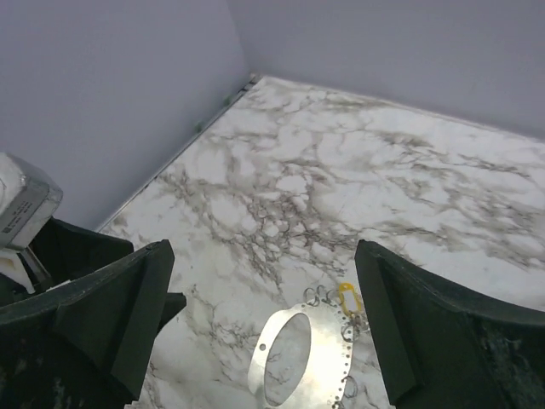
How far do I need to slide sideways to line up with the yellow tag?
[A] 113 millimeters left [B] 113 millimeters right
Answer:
[B]
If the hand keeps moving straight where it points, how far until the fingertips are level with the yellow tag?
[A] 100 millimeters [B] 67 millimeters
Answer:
[A]
